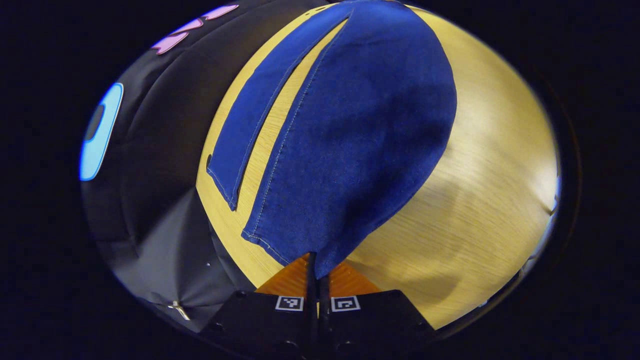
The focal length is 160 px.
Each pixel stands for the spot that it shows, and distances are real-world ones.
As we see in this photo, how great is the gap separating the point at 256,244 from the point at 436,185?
0.218 meters

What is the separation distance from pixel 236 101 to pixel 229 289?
2.189 feet

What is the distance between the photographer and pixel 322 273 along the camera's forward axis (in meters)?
0.092

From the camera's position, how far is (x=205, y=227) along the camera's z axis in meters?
0.474

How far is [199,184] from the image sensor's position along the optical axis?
426 millimetres

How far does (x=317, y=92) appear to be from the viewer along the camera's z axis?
15.0 centimetres

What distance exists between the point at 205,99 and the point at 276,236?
505 mm

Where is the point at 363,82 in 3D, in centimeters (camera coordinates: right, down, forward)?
(4.2, -10.7, 11.8)

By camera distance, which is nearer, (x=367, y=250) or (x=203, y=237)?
(x=367, y=250)

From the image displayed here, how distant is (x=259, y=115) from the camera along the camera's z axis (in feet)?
0.742

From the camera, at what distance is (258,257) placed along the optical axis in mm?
202

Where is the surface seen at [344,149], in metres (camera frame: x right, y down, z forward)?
(0.021, -0.032, 0.129)

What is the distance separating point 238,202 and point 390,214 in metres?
0.233

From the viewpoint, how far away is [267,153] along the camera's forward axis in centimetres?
20.2

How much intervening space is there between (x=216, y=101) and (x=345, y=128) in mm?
509

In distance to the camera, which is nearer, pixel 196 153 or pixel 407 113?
pixel 407 113

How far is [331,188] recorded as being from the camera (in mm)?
134

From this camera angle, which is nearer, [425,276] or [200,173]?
[425,276]

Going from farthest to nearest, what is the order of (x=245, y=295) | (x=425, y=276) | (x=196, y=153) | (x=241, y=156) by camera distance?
(x=196, y=153) > (x=241, y=156) > (x=425, y=276) > (x=245, y=295)

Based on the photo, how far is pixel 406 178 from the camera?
9.8cm

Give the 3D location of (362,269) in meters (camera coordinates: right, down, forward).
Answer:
(0.038, 0.085, 0.117)

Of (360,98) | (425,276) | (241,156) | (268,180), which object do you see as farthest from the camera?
(241,156)
